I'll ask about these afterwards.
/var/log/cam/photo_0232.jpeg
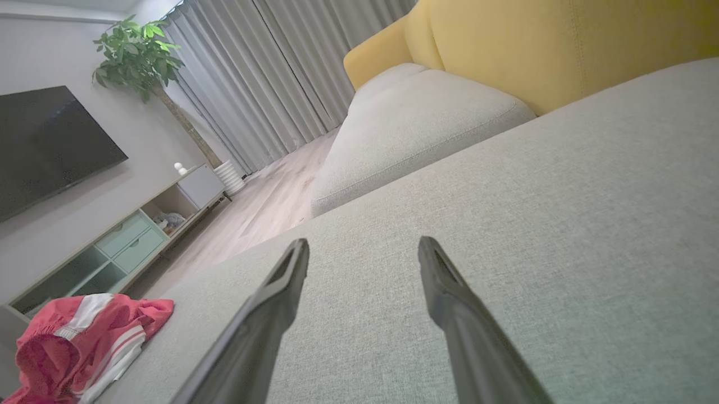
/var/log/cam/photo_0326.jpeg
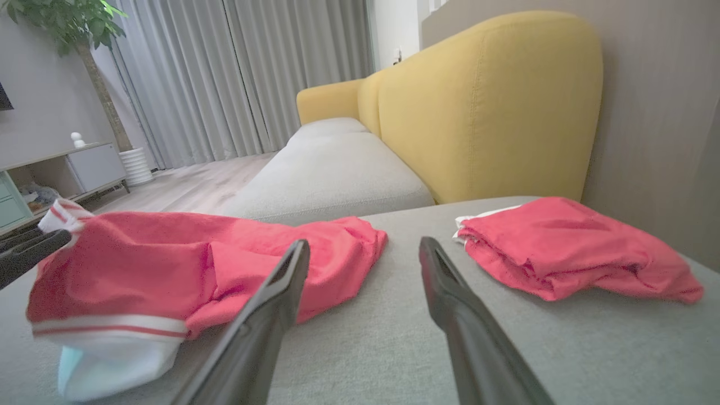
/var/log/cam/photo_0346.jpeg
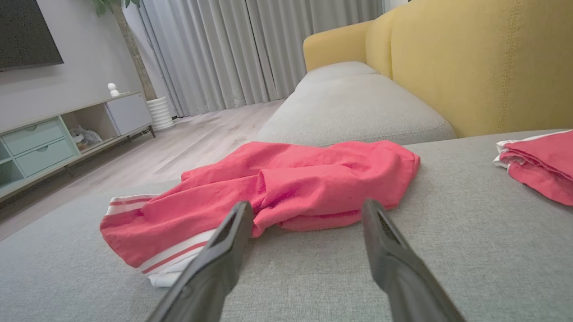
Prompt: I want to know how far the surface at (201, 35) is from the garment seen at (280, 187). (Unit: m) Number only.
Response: 4.01

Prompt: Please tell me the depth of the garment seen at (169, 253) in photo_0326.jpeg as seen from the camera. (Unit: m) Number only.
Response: 0.24

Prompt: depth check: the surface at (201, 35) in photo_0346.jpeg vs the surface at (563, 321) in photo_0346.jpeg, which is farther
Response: surface at (201, 35) in photo_0346.jpeg

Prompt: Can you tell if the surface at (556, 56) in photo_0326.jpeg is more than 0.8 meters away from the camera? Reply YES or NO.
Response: NO

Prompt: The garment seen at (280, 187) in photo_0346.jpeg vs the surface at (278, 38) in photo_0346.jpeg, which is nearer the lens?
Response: garment seen at (280, 187) in photo_0346.jpeg

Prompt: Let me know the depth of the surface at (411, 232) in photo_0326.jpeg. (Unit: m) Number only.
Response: 0.40

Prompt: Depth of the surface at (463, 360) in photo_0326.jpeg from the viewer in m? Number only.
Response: 0.07

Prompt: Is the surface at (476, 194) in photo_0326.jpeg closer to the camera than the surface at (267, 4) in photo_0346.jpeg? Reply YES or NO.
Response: YES

